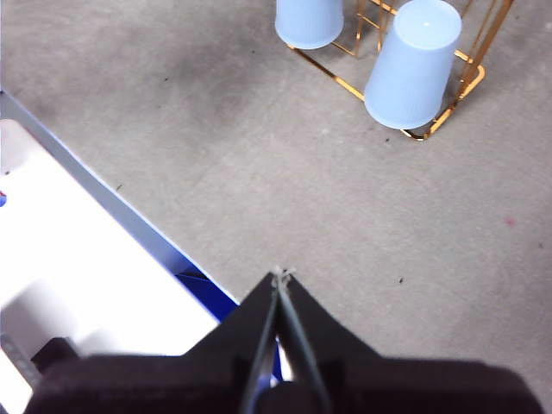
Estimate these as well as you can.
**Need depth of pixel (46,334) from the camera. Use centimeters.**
It's 41.6 centimeters away.

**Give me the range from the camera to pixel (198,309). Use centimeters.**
Pixel (198,309) sits about 41.5 centimeters away.

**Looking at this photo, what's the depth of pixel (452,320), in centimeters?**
39.4 centimeters.

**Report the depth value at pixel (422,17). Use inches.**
13.1 inches or so.

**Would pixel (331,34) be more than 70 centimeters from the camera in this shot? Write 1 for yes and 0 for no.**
0

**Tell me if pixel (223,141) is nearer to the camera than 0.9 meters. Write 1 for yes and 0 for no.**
1

